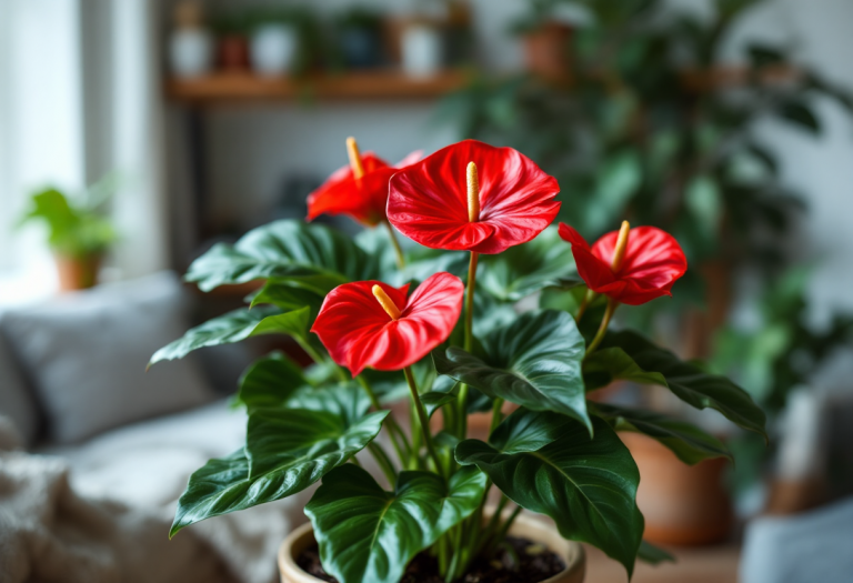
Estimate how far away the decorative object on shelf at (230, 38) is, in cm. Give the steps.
Opposite edges: (228, 12), (232, 70)
Actual span ≈ 21.2 cm
Apparent span = √((232 - 228)² + (70 - 12)²) = 58 px
Focal length ≈ 780 px
Distance = focal length × actual span / apparent span = 780 × 21.2 / 58 = 285.1 cm
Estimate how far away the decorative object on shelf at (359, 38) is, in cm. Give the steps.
Opposite edges: (359, 8), (359, 68)
Actual span ≈ 21.7 cm
Apparent span = 68 - 8 = 60 px
Distance = focal length × actual span / apparent span = 780 × 21.7 / 60 = 282.1 cm
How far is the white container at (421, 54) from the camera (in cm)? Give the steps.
Opposite edges: (421, 25), (421, 76)
Actual span ≈ 18.0 cm
Apparent span = 76 - 25 = 51 px
Distance = focal length × actual span / apparent span = 780 × 18.0 / 51 = 275.3 cm
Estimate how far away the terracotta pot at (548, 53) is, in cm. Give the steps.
Opposite edges: (551, 22), (551, 83)
Actual span ≈ 20.2 cm
Apparent span = 83 - 22 = 61 px
Distance = focal length × actual span / apparent span = 780 × 20.2 / 61 = 258.3 cm
